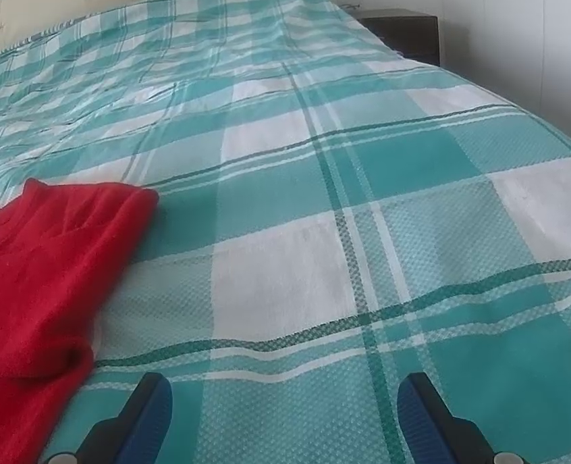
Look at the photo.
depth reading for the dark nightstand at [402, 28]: 135 cm
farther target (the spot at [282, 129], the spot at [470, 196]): The spot at [282, 129]
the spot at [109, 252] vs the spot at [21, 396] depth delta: 7 cm
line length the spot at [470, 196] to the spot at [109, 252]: 22 cm
